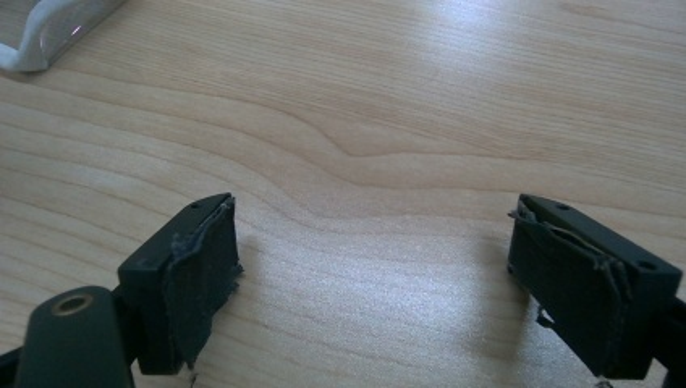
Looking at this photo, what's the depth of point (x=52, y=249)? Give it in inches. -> 4.2 in
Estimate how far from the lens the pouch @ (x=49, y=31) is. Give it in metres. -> 0.140 m
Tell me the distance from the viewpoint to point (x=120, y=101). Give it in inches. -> 5.3 in
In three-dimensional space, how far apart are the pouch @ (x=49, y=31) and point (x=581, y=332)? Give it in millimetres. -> 201 mm
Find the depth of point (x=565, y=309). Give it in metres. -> 0.070 m
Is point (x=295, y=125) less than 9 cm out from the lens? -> no
